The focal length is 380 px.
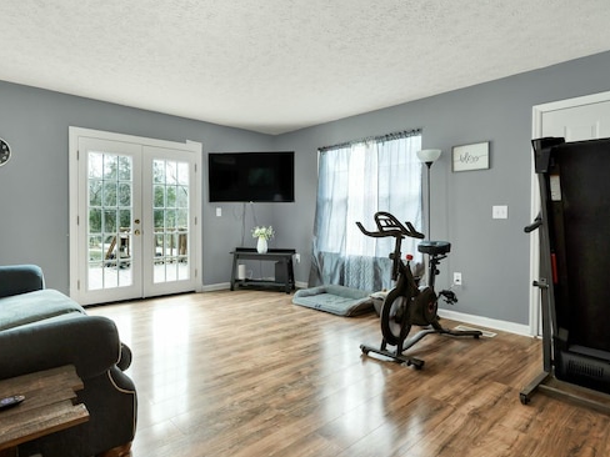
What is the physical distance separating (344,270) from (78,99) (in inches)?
151

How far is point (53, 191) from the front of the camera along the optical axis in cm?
392

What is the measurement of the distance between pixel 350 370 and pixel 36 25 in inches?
129

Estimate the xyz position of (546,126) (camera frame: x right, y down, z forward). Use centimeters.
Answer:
(213, -91, 348)

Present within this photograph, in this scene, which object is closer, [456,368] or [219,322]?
[456,368]

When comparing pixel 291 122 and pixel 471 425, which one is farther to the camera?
pixel 291 122

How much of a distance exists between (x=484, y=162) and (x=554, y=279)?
178 cm

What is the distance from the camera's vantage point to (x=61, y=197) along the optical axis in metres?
3.98

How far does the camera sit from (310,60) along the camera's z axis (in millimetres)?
3216

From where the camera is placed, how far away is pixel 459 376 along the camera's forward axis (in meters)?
2.65

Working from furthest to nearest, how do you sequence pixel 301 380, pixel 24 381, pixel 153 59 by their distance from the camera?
pixel 153 59
pixel 301 380
pixel 24 381

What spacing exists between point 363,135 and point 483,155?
1.53 metres

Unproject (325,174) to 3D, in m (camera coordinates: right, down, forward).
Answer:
(0.28, -0.77, 5.34)

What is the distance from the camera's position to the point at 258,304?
4.63m

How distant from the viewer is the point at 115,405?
5.22ft

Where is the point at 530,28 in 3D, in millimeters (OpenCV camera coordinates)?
(1580, -1415, 2752)

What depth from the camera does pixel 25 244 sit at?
375 cm

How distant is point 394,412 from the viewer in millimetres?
2124

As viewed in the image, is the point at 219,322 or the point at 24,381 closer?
the point at 24,381

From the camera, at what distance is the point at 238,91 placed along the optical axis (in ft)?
13.0

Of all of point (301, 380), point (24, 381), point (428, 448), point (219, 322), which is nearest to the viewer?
point (24, 381)

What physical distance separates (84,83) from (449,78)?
142 inches

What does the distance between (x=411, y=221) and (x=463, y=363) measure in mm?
1837
